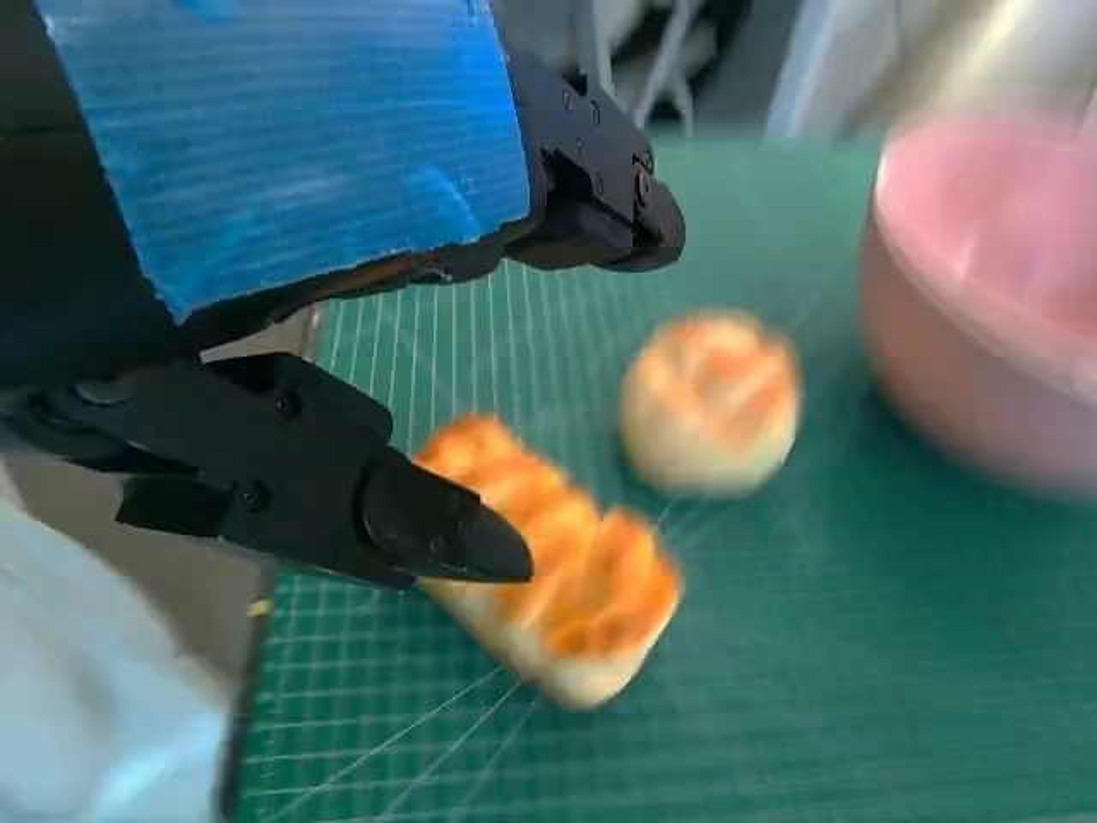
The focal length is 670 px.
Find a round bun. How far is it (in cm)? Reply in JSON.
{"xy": [710, 403], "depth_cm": 26.5}
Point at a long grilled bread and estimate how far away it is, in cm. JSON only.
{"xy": [549, 580], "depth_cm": 19.9}
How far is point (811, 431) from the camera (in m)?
0.319
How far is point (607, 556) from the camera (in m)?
0.205
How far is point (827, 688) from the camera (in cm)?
23.9
